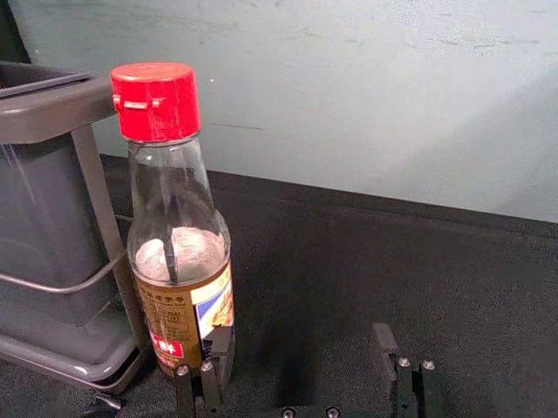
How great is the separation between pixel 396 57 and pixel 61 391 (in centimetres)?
61.6

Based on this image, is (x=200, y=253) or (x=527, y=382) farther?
(x=527, y=382)

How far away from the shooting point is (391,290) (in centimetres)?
27.4

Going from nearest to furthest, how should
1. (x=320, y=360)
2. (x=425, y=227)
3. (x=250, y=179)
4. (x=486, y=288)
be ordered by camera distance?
(x=320, y=360), (x=486, y=288), (x=425, y=227), (x=250, y=179)

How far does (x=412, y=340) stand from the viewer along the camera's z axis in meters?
0.237

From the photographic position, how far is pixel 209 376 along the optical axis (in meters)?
0.125

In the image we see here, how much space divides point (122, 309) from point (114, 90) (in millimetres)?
136

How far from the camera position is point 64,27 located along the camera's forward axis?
68.9 centimetres

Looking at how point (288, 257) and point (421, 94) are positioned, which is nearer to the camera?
point (288, 257)

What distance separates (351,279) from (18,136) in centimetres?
23.9

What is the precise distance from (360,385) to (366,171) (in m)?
0.539

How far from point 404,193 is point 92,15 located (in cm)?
71.2

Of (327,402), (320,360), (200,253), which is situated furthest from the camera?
(320,360)

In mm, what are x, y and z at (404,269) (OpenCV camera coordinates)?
(108, 52, 295)

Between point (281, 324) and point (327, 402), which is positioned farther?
point (281, 324)

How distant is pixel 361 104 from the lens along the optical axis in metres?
0.629

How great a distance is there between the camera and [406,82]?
23.26 inches

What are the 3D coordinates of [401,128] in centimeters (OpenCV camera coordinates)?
(22.8, -15.1, 63.5)

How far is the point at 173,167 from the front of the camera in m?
0.134

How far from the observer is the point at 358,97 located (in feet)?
2.048

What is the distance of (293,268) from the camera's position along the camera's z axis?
0.956 feet

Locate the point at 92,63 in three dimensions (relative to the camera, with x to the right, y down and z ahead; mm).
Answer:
(-390, -309, 715)

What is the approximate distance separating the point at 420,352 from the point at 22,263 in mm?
239
